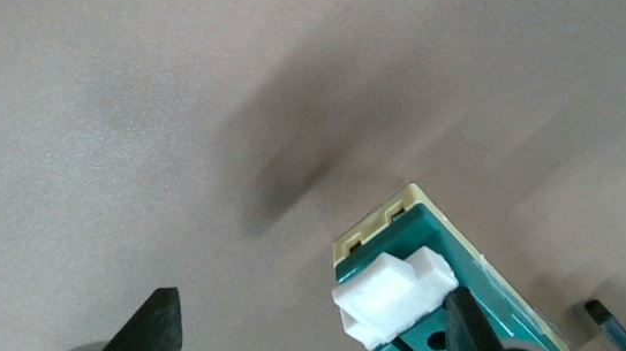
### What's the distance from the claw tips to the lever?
0.035 meters

